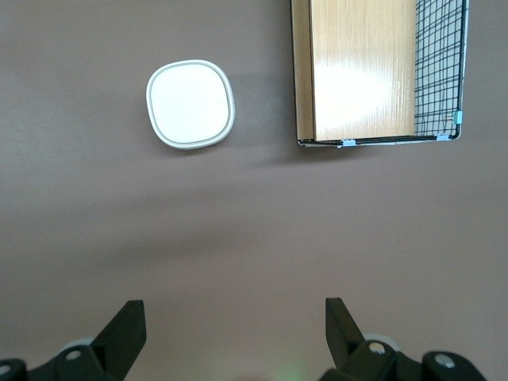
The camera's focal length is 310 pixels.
1. Would a move to the left bring the gripper in line with the lid @ [189, 94]? Return JSON.
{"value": true}
2. how far ahead along the gripper direction is the lid @ [189, 94]
(Unit: mm) No need to be exact. Return JSON.
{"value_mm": 335}
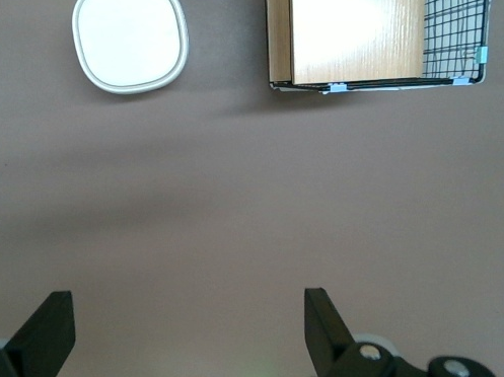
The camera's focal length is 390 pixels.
3. Would a move to the left bring the gripper in line with the lid @ [130, 34]? Return JSON.
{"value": true}
4. how far ahead along the gripper direction is the lid @ [130, 34]
(Unit: mm) No need to be exact. Return JSON.
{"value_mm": 323}
